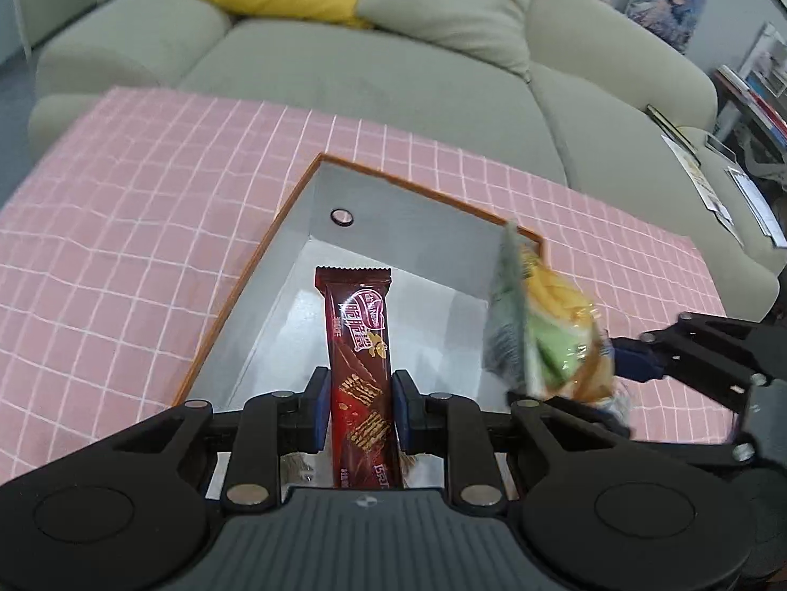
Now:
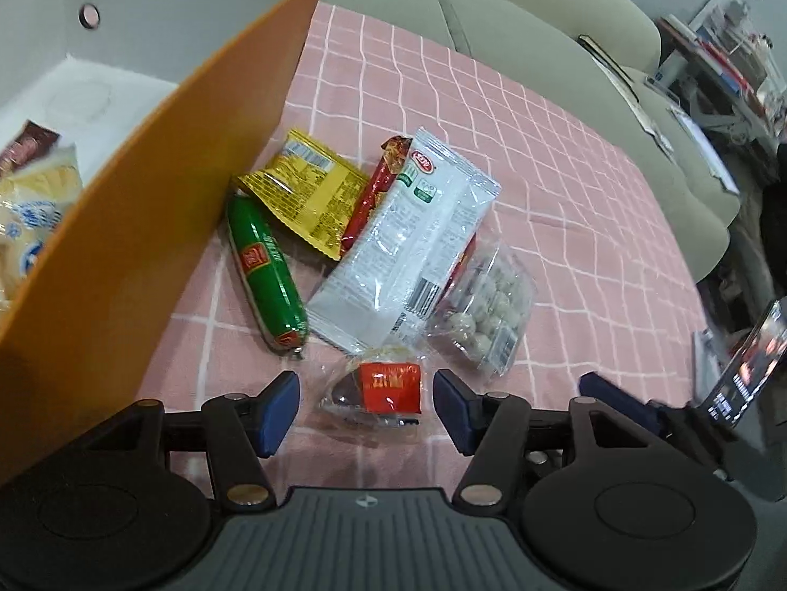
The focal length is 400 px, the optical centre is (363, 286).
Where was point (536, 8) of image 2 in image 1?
[610, 84]
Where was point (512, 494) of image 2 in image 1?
on the gripper
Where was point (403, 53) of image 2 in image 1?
[540, 205]
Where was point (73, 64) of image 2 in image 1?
[316, 245]
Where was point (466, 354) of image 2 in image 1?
hidden
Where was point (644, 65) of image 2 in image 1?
[704, 123]
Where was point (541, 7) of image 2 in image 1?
[614, 83]
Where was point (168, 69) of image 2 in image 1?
[411, 265]
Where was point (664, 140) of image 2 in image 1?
[722, 210]
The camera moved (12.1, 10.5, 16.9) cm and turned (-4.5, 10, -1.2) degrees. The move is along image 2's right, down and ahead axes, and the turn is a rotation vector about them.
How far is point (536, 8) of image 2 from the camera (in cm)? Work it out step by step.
Match in image 1: (610, 84)
Lens distortion: too large to triangulate
Depth ≈ 88.7 cm
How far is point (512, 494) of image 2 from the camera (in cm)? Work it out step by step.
Match in image 1: it moves with the camera, so can't triangulate
Depth ≈ 6.4 cm
